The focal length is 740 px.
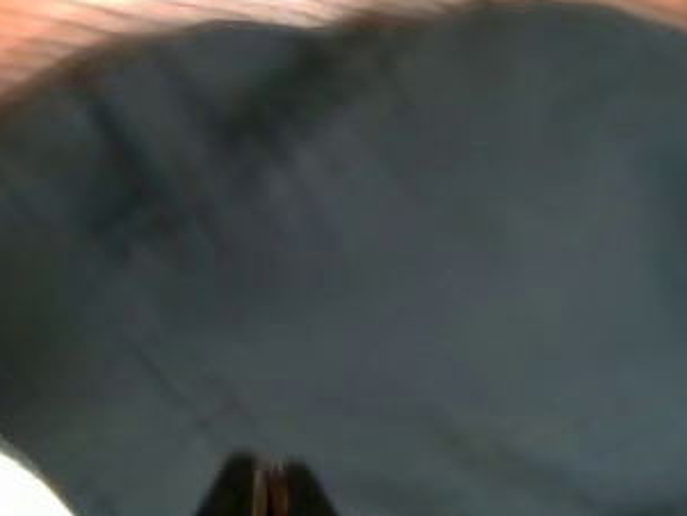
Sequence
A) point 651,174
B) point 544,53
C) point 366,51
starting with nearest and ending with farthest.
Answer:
point 366,51 < point 544,53 < point 651,174

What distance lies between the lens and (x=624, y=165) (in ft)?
0.782

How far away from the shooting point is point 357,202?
20.7cm

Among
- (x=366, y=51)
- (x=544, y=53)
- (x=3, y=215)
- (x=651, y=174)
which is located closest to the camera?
(x=3, y=215)

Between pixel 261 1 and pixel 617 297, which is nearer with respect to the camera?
pixel 261 1

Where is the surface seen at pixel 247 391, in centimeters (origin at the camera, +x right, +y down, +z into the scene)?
(-2.7, 3.7, 20.7)

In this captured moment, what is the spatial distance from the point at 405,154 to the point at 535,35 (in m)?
0.054

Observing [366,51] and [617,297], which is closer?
[366,51]

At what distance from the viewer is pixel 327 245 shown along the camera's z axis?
20.6 cm

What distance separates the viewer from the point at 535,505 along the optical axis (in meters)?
0.258

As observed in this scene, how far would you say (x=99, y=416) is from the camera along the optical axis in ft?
0.636

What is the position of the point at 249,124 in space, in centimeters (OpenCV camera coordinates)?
(-2.5, -3.5, 19.3)

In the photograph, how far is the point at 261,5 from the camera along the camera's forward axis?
0.190 m

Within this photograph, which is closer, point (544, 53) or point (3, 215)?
point (3, 215)

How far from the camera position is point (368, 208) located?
0.684 ft

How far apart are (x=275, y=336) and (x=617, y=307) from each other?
0.382 ft

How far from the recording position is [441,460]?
9.43 inches

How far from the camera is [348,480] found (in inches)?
8.96

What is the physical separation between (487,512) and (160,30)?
0.598ft

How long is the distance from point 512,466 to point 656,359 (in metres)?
0.062

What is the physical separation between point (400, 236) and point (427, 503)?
0.089 metres

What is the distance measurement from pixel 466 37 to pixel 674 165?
0.083 m

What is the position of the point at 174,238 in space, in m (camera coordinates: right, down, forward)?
(-0.044, -0.005, 0.190)
